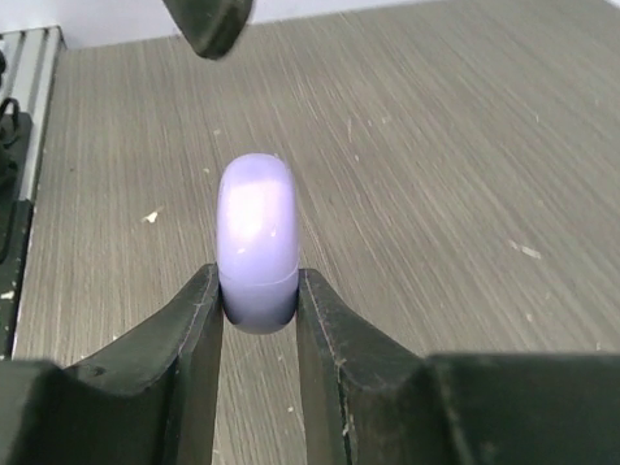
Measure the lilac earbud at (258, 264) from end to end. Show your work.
Actual size ≈ 4.6 cm
Edge pixels: (258, 153), (258, 333)
Size in the image = 333 − 153 = 180 px
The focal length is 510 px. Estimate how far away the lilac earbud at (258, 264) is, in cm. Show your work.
Distance from the camera = focal length × actual size ÷ size in the image = 510 × 4.6 ÷ 180 = 13.0 cm
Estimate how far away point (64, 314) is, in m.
0.359
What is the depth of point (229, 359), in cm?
32.9
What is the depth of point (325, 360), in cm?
8.0
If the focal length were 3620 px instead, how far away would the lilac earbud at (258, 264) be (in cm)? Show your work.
Distance from the camera = focal length × actual size ÷ size in the image = 3620 × 4.6 ÷ 180 = 92.5 cm
